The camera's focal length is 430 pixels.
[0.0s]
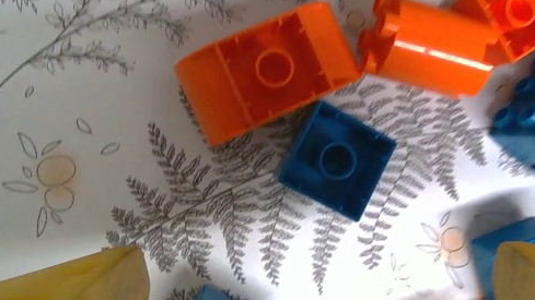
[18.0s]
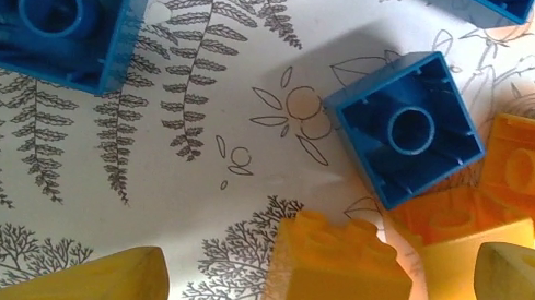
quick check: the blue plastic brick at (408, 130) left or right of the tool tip right
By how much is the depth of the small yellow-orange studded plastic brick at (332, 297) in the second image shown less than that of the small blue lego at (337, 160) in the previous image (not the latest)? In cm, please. 5 centimeters
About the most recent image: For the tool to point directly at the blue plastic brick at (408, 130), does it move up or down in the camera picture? up
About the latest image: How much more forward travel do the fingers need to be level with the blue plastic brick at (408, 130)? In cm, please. 3 centimeters
